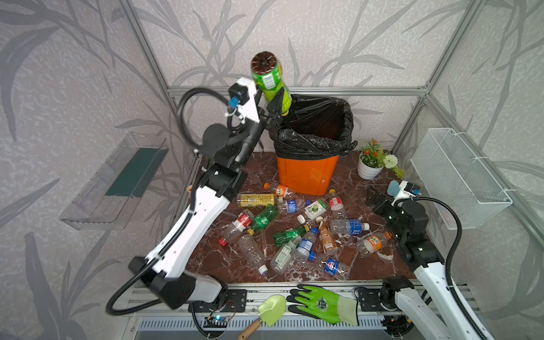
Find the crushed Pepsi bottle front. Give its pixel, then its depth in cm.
(335, 268), 77.1 cm
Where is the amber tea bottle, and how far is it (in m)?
(328, 243), 0.825 m
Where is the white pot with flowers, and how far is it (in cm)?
(373, 158), 100.5 cm
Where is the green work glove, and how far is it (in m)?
(318, 302), 0.732 m
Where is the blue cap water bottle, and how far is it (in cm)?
(302, 252), 81.7 cm
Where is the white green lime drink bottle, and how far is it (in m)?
(318, 207), 0.956 m
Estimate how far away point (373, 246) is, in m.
0.827
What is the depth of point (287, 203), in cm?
96.6
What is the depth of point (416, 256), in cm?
52.7
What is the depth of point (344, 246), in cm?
88.1
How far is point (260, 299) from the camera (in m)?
0.765
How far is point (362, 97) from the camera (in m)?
1.016
